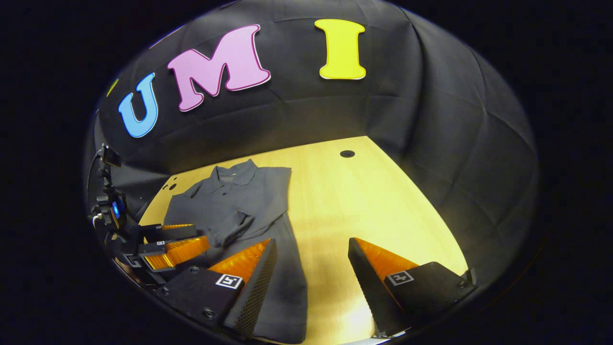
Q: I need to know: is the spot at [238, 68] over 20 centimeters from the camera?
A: Yes.
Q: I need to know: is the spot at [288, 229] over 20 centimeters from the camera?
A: Yes.
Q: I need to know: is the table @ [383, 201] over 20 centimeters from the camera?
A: Yes.
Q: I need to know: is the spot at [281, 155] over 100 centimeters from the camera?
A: No.
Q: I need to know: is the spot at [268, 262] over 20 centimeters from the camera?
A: No.
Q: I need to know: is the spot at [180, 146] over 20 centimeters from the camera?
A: Yes.
